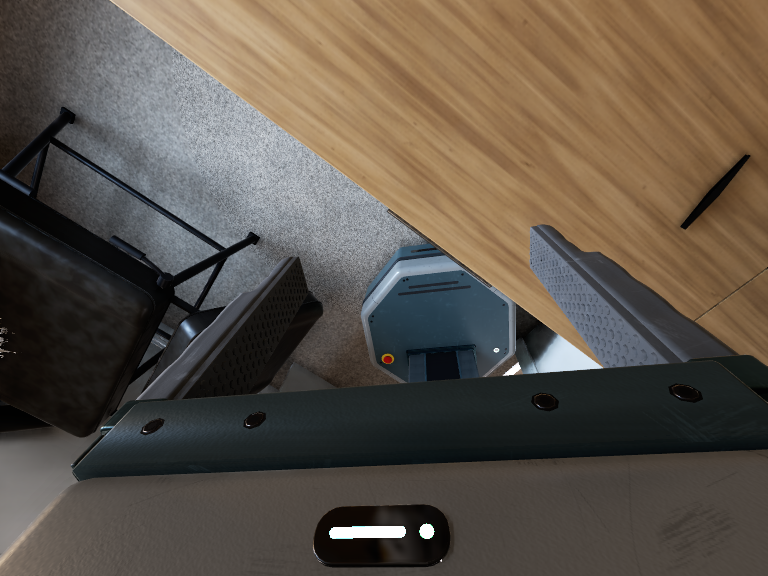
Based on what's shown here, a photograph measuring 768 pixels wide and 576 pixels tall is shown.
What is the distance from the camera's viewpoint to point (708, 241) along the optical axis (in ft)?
1.511

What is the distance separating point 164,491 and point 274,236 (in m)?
1.494

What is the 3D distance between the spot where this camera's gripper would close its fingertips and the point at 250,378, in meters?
0.107

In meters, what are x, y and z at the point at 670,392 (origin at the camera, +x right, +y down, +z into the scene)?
(0.052, 0.019, 0.065)

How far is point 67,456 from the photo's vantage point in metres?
1.152

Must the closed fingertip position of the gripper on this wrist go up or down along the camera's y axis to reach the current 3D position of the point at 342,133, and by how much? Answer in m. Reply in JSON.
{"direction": "up", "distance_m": 0.172}

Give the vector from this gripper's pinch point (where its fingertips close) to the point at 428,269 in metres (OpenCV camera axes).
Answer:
(0.133, -0.047, 1.006)

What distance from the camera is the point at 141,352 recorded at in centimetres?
104.6

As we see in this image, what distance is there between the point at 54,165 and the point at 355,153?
162.3 cm

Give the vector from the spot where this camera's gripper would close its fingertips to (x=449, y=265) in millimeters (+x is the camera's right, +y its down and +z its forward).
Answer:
(202, -60, 996)

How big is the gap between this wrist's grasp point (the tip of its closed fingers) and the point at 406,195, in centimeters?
27.9

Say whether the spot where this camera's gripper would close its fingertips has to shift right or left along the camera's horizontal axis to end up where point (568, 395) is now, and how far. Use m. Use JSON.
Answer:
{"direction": "right", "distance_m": 0.019}

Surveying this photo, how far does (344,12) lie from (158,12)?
0.208 meters

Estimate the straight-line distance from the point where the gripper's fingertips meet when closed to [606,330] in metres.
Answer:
0.110

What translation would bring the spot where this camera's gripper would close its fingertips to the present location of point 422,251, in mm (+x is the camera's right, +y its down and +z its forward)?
(126, -120, 1130)

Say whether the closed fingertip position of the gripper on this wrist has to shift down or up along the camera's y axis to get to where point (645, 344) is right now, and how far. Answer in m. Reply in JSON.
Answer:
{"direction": "down", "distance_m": 0.030}

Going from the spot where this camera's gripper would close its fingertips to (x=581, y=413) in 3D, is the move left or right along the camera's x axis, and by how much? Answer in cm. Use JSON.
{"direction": "right", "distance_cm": 1.9}

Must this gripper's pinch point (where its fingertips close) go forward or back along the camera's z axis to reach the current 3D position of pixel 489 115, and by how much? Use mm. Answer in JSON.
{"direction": "forward", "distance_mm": 211}

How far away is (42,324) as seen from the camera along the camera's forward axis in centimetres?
93.5

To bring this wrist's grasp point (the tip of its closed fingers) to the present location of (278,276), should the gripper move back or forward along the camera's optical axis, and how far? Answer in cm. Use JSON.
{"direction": "back", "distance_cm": 2.2}
